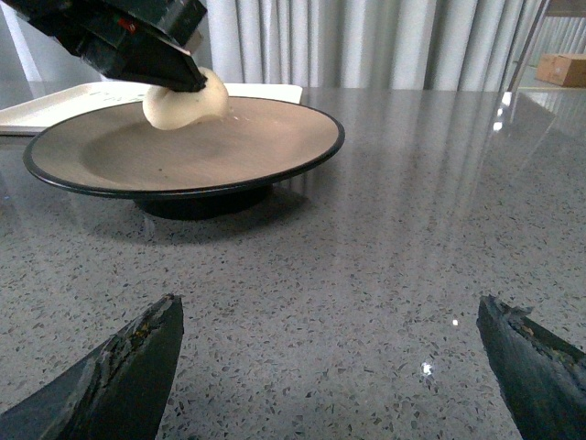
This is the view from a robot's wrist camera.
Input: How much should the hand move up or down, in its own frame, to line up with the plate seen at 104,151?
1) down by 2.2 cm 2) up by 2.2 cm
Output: 1) down by 2.2 cm
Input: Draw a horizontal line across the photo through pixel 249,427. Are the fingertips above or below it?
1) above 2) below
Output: 1) above
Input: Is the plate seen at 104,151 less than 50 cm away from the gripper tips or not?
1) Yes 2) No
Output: 1) Yes
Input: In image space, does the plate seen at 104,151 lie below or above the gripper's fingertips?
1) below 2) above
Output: 2) above
